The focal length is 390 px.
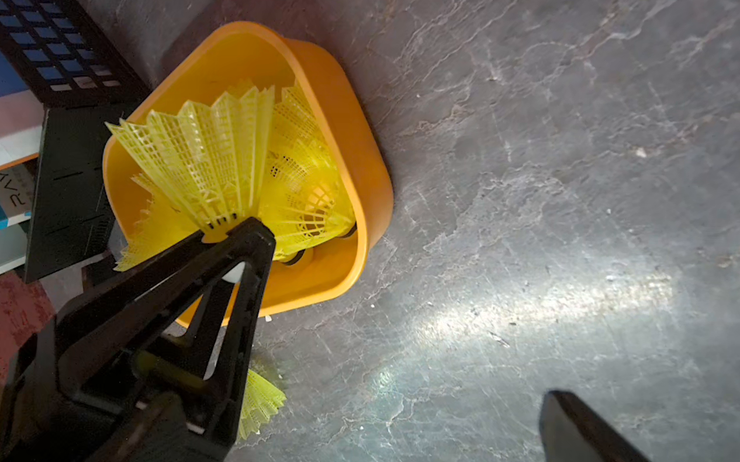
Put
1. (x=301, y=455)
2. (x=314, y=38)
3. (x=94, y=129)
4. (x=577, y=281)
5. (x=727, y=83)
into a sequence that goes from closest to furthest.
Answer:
(x=727, y=83) → (x=577, y=281) → (x=314, y=38) → (x=94, y=129) → (x=301, y=455)

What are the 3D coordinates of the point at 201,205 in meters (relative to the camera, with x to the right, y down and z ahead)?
(-0.071, -0.011, 0.164)

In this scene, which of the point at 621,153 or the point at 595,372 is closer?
the point at 621,153

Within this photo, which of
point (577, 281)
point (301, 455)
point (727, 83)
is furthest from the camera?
point (301, 455)

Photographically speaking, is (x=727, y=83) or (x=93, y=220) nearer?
(x=727, y=83)

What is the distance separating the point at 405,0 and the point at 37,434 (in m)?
0.245

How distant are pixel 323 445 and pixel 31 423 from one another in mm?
338

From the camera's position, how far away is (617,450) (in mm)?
78

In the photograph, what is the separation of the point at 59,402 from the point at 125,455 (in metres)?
0.063

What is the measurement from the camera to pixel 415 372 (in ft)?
1.067

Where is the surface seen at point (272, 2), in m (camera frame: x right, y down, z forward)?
(-0.070, -0.154, 0.268)

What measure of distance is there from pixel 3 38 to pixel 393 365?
40.8cm

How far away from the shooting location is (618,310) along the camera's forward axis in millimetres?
234

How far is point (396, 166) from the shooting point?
269 millimetres

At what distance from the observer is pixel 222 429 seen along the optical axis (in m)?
0.155

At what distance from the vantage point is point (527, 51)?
20.7 centimetres

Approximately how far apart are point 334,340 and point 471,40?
253 millimetres

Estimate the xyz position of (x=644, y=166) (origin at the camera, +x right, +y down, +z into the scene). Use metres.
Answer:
(0.140, -0.032, 0.202)

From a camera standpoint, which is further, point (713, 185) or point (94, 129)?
point (94, 129)

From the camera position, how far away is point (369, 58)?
0.250m

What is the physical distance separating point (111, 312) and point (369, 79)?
0.189 meters

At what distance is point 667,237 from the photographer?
20.9cm

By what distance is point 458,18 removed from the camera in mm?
217
